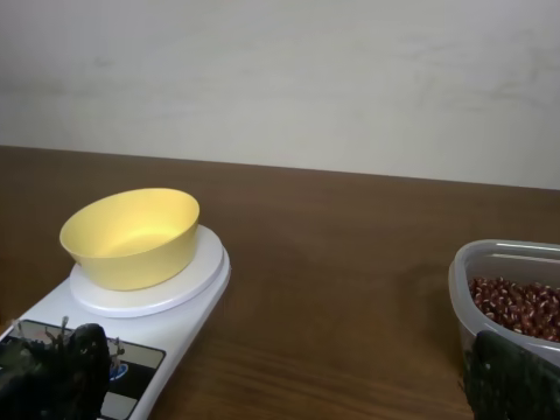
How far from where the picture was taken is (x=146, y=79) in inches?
25.97

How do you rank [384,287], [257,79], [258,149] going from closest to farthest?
1. [384,287]
2. [257,79]
3. [258,149]

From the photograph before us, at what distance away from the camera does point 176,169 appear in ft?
2.224

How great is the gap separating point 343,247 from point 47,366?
38.4cm

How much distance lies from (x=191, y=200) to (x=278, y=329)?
0.146m

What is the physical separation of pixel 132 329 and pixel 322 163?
0.418 m

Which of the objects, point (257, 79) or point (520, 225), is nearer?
point (520, 225)

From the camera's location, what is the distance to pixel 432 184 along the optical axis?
22.75 inches

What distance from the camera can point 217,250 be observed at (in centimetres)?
38.0

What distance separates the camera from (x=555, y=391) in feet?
0.209

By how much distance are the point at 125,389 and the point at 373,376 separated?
18.2cm

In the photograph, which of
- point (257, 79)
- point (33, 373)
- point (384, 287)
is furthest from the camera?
point (257, 79)

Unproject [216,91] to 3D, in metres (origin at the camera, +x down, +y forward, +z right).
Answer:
(-0.197, 0.630, -0.105)

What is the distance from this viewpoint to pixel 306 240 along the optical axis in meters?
0.455

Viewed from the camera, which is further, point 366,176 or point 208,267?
point 366,176

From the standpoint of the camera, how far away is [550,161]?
0.525m

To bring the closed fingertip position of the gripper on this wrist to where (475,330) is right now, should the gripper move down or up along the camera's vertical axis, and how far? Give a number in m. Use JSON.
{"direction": "down", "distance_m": 0.041}

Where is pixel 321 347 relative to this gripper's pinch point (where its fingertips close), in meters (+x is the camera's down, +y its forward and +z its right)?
(0.080, 0.220, 0.032)

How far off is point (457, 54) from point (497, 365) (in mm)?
517

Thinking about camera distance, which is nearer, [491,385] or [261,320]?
[491,385]

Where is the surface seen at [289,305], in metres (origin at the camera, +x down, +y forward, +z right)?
(0.090, 0.360, 0.010)

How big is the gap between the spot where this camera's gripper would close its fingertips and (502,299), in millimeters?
251

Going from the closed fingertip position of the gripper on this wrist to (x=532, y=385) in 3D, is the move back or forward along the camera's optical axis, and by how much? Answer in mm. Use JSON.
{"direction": "back", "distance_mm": 25}

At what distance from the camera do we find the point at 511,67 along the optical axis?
0.484 meters

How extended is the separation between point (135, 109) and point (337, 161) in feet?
1.243

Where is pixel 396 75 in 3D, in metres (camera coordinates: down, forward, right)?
(-0.192, 0.533, 0.166)

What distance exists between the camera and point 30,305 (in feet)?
1.245
